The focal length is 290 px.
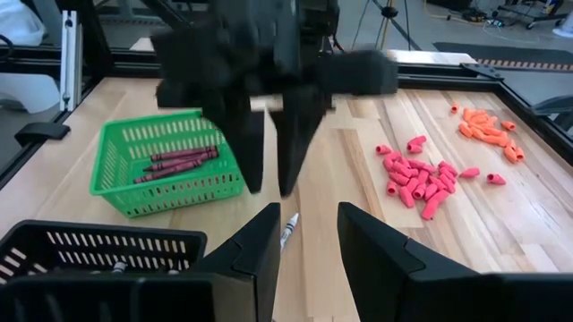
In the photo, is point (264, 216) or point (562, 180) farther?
point (562, 180)

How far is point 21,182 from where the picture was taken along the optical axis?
32.5cm

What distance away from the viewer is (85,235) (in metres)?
0.23

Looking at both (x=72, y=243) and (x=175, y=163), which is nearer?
(x=72, y=243)

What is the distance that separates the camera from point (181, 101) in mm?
231

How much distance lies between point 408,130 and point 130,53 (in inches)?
19.65

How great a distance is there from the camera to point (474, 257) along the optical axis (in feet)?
0.95

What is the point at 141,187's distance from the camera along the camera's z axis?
263mm

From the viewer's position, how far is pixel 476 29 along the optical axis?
3470 mm

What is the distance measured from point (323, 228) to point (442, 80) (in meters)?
0.41

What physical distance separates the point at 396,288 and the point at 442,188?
0.33 m

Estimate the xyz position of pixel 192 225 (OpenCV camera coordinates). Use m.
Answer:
(-0.096, 0.065, 0.298)

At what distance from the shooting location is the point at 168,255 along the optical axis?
24.0 centimetres

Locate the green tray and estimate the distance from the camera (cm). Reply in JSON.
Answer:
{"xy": [170, 165], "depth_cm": 35.4}

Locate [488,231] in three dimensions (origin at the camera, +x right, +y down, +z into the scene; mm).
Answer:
(221, 74, 314)

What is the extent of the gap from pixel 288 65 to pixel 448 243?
0.25 meters

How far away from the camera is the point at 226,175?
29.5 centimetres

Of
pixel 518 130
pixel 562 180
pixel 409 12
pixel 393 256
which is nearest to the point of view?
pixel 393 256
